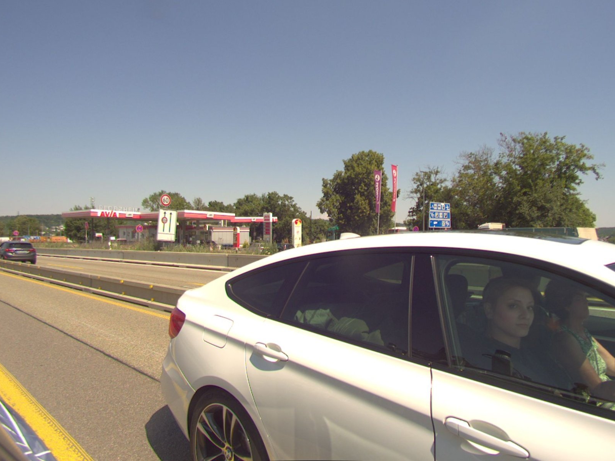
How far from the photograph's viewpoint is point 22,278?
1550cm

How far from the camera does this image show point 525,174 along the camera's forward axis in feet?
153

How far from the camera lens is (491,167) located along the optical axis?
4249 centimetres

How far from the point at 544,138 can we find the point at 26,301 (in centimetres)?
5306

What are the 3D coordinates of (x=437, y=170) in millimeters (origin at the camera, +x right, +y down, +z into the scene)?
(19186, -8485, 55830)

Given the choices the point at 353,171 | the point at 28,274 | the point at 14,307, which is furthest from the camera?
the point at 353,171

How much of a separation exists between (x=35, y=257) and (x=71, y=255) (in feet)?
36.3

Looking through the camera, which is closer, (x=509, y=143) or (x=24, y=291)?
(x=24, y=291)

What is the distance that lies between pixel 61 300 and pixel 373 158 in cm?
3399

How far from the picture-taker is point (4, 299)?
949 cm

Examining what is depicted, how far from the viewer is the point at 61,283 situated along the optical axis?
12.4 metres

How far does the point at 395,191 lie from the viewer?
4134cm

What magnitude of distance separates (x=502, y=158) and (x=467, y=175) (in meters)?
4.57

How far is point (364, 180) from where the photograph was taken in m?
37.9

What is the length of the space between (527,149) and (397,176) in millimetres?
17753

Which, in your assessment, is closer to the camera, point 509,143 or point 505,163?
point 505,163

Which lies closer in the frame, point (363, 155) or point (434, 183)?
point (363, 155)

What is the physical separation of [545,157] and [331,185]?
904 inches

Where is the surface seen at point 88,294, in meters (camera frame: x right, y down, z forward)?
(-5.81, 1.67, 10.35)

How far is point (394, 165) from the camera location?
3423 centimetres

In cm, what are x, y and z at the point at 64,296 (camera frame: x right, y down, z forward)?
(-629, 166, 1010)

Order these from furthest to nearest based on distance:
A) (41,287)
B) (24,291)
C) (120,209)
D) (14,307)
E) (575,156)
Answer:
1. (120,209)
2. (575,156)
3. (41,287)
4. (24,291)
5. (14,307)

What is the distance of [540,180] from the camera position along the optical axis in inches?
1672
